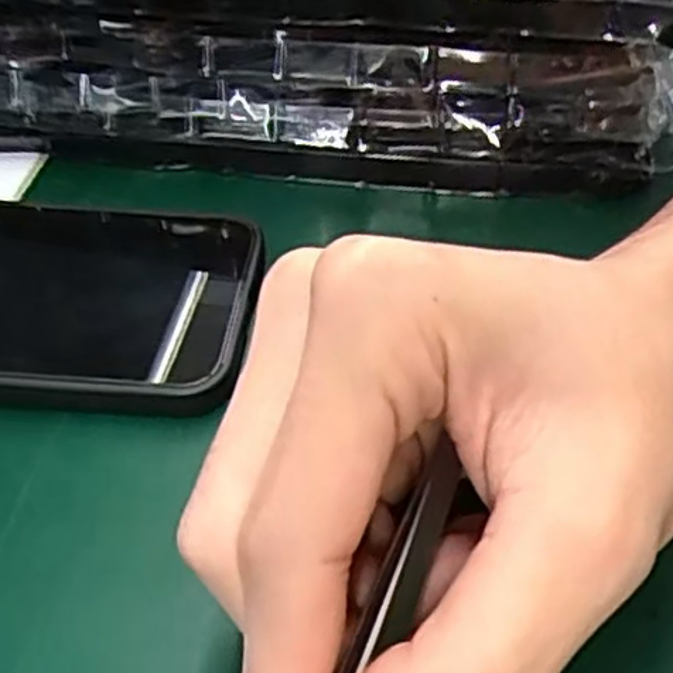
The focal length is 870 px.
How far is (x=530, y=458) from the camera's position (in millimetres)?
153

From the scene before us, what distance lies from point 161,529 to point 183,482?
0.01m

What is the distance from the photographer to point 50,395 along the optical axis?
0.788 ft

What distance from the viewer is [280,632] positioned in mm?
146

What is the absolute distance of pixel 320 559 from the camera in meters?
0.14

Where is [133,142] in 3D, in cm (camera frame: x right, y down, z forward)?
(-7.3, -7.1, 31.8)

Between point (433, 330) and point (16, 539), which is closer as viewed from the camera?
point (433, 330)

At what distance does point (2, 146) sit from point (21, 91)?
2.5 cm

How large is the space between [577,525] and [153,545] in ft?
0.38

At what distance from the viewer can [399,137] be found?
1.000ft

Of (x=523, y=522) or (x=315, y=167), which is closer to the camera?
(x=523, y=522)

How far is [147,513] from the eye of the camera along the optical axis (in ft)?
0.74

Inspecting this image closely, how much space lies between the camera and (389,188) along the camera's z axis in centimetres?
31.3

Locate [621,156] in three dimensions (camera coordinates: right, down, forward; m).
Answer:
(0.101, -0.064, 0.302)

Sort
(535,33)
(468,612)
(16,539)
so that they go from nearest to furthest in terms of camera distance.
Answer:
(468,612) < (16,539) < (535,33)

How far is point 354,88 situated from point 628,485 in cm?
18.5

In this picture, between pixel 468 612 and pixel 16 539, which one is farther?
pixel 16 539

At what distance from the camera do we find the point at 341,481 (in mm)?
146

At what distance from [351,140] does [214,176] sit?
5.5 centimetres

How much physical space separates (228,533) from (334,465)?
26 mm

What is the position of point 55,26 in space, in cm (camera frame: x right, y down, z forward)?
(-9.7, -10.8, 30.4)

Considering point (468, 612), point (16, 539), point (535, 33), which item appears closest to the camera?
point (468, 612)

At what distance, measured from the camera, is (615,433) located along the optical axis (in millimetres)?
155
